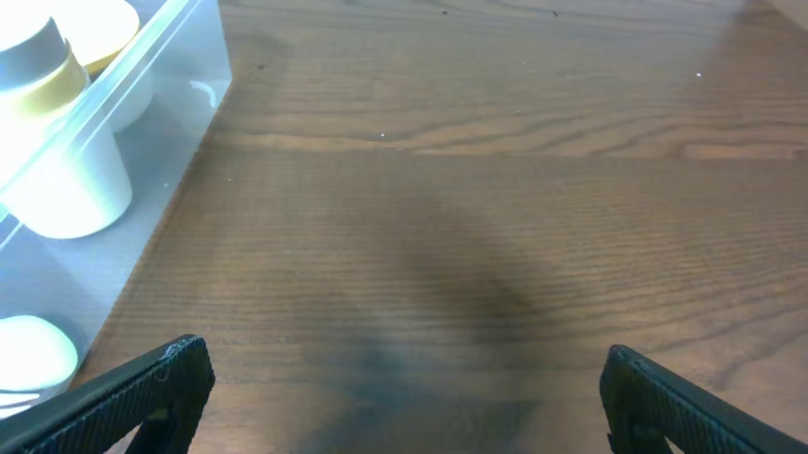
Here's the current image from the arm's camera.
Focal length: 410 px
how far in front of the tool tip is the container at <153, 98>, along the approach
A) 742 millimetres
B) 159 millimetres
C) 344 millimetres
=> B) 159 millimetres
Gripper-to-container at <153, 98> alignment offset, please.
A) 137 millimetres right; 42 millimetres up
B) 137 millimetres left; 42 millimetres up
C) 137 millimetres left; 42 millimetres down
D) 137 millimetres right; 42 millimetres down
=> B) 137 millimetres left; 42 millimetres up
